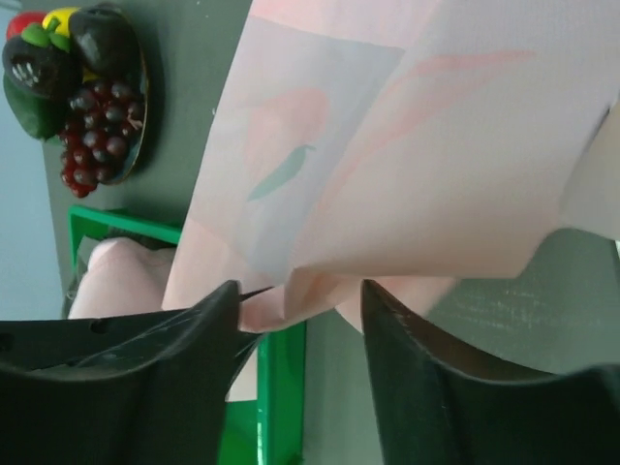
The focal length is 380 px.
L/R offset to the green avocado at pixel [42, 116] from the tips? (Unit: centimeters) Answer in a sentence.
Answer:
The arm's lateral step to align the jaws with the green avocado at pixel [42, 116] is 28.4 cm left.
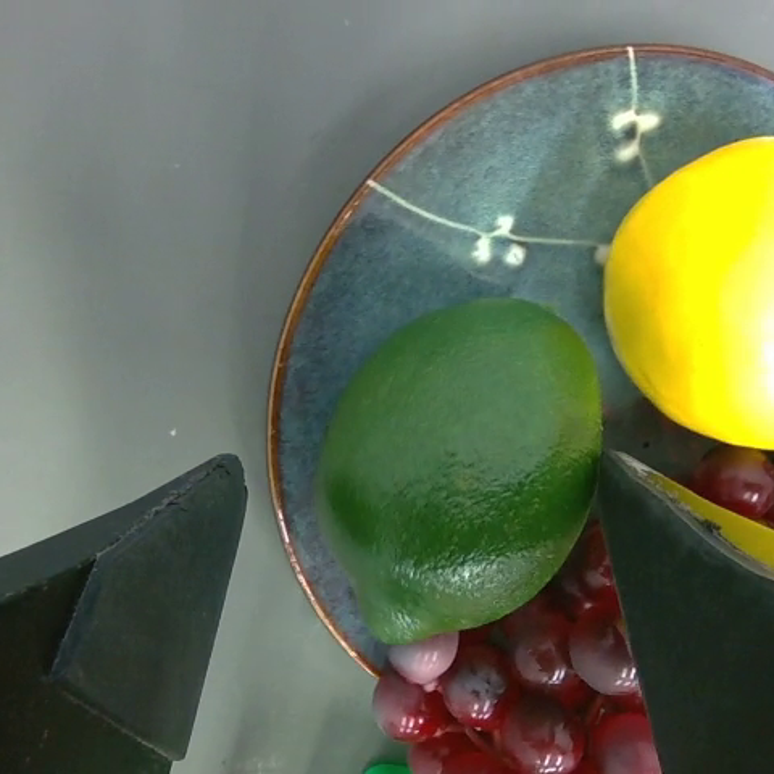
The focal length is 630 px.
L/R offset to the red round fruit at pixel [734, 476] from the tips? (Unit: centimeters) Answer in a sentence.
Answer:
The arm's lateral step to align the jaws with the red round fruit at pixel [734, 476] is 8.3 cm right.
